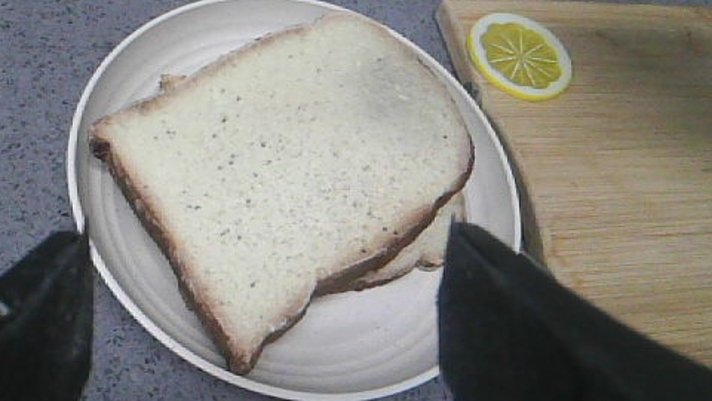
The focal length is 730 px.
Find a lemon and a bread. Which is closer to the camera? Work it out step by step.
Lemon: pixel (515, 51), depth: about 40.0 cm
Bread: pixel (281, 173), depth: about 28.5 cm
Compare the depths: 28.5 < 40.0
Closer: bread
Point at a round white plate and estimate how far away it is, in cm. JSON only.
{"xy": [359, 345], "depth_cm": 29.6}
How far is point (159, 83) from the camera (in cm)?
34.7
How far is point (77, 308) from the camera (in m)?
0.100
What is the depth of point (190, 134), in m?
0.290
